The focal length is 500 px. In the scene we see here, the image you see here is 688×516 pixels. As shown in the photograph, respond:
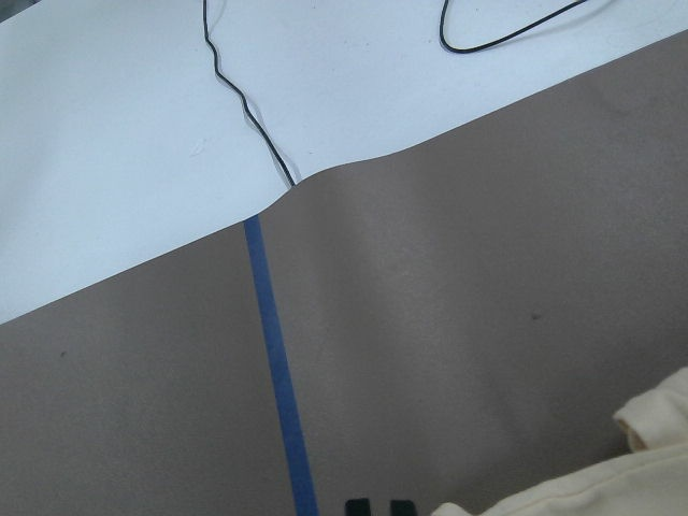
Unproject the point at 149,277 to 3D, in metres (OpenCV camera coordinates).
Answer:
(-0.117, 0.010, 0.301)

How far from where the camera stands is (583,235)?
0.23m

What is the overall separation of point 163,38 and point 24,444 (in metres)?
0.52

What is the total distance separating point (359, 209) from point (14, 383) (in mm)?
232

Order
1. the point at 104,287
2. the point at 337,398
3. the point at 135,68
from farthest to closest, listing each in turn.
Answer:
the point at 135,68 → the point at 104,287 → the point at 337,398

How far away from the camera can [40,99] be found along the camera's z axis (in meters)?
0.66

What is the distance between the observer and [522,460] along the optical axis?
0.19 meters

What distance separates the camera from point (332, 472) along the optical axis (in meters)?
0.21

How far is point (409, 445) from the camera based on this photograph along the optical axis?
0.685ft

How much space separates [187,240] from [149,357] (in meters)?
0.19

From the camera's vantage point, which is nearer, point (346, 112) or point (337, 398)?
point (337, 398)

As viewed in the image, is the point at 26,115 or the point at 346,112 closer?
the point at 346,112

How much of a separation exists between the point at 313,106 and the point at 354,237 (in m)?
0.25

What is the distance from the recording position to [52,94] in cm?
65.1

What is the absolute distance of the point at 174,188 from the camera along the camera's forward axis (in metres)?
0.49

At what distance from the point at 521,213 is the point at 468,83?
9.00 inches

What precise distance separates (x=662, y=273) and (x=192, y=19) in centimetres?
60.6

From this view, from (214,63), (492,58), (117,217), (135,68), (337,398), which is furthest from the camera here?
(135,68)

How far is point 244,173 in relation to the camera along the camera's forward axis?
0.47m

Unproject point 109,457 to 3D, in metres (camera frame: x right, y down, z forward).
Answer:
(-0.120, 0.100, 0.255)

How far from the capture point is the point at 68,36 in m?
0.71

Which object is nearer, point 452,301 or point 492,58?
point 452,301

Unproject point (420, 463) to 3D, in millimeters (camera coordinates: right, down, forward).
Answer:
(31, 83, 204)
